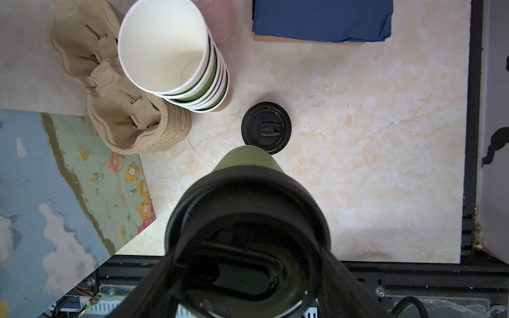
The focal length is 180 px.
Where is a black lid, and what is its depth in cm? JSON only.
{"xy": [266, 122], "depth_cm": 33.4}
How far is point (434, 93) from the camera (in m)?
0.325
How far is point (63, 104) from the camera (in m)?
0.396
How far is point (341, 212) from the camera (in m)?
0.354
